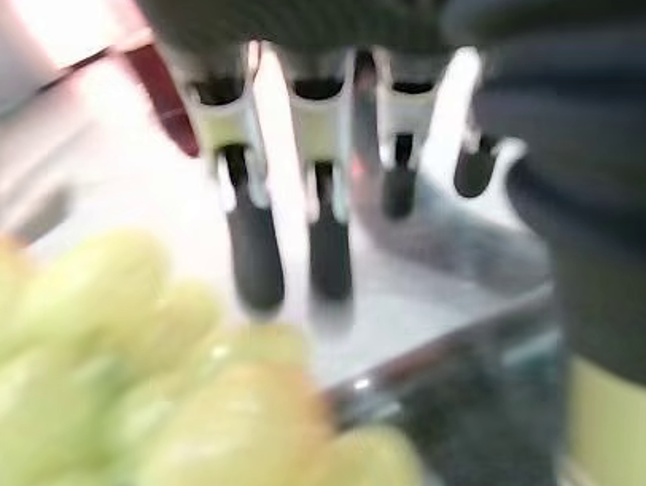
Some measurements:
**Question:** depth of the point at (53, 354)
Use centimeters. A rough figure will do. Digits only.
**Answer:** 10

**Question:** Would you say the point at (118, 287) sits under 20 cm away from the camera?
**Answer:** Yep

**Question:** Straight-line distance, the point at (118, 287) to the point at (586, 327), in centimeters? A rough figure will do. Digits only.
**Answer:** 8

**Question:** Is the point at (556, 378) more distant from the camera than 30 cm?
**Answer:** Nope

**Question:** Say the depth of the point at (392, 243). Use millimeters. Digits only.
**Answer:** 180

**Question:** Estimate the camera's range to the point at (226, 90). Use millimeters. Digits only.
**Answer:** 100

